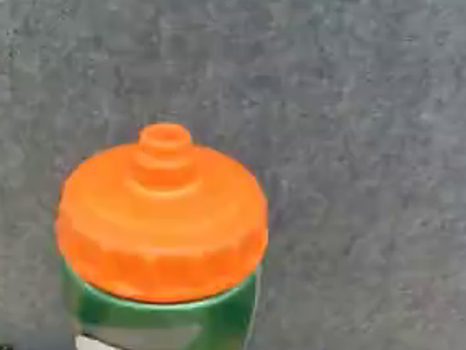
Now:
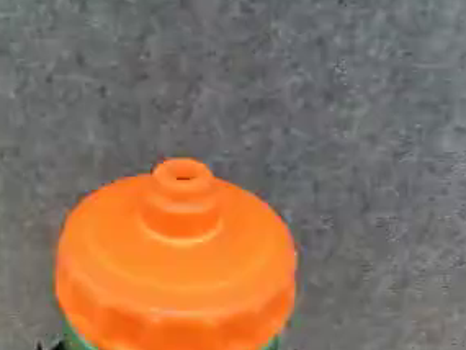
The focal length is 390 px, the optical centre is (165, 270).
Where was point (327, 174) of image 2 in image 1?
[320, 145]
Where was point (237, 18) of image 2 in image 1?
[240, 2]
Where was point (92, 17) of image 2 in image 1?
[110, 0]
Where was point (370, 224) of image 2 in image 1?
[359, 193]
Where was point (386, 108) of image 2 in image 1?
[372, 83]
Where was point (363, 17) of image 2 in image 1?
[350, 0]
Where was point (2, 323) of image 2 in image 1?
[19, 291]
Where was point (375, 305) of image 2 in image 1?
[365, 270]
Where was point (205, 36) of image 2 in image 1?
[210, 18]
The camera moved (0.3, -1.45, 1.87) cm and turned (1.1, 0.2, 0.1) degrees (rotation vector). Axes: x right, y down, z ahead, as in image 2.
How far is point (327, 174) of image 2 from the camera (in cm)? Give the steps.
Match in image 1: (320, 145)
Lens distortion: small
Without the rotation = (320, 145) rotated by (-1.1, -0.2, -0.1) degrees = (317, 153)
Shift in y = 153 - 174 = -21 px
Pixels from centre = 153 - 270 = -117 px
Depth = (focal length * move down - pixels from centre * move ahead) / shift = (390 * (-1.45) - (-117) * 1.87) / (-21) = (-565.5 - (-218.79)) / (-21) = -346.71 / (-21) = 16.5 cm
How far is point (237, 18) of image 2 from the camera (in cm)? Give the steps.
Match in image 1: (240, 2)
Lens distortion: small
Without the rotation = (240, 2) rotated by (-1.1, -0.2, -0.1) degrees = (237, 13)
Shift in y = 13 - 18 = -5 px, too small to triangulate
Depth: about 13.3 cm
